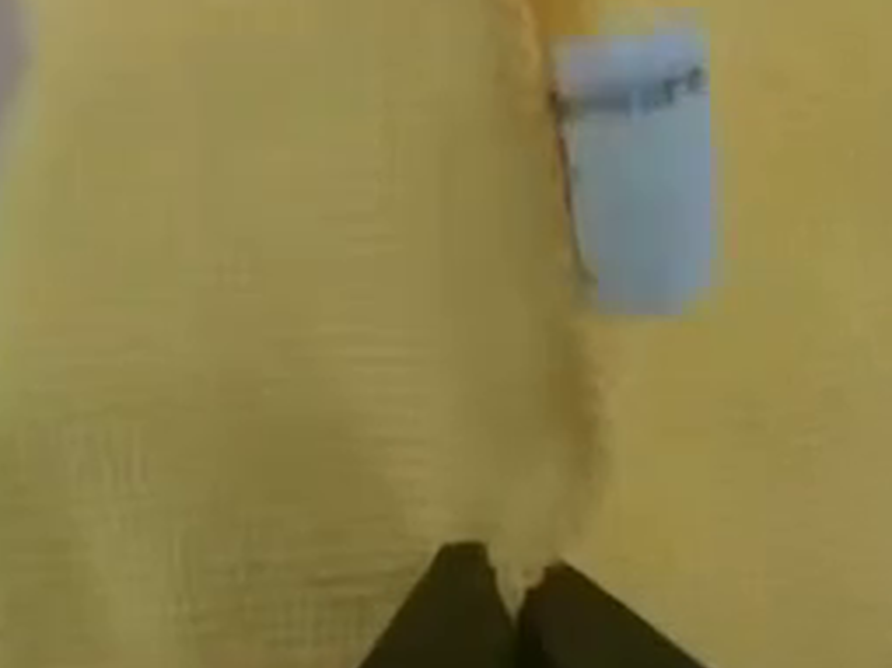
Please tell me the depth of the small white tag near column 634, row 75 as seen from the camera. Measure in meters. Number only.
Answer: 0.125
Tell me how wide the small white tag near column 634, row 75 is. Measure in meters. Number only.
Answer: 0.015
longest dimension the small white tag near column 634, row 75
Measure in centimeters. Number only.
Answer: 3.1
